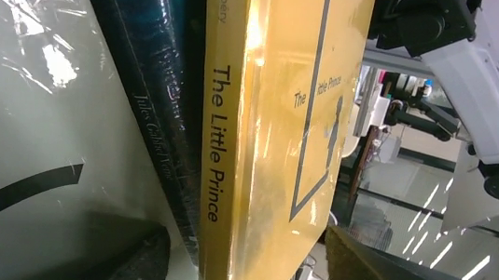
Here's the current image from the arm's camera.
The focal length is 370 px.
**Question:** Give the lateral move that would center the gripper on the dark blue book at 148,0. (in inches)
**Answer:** 0.9 inches to the left

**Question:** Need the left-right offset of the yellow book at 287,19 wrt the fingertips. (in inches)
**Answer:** 0.5 inches to the right

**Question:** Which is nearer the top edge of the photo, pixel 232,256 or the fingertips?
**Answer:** the fingertips

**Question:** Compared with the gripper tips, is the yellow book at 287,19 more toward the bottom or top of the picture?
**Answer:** top

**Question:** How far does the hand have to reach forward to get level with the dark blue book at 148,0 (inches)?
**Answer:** 0.3 inches

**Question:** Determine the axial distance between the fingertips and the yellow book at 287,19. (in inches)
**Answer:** 1.0 inches

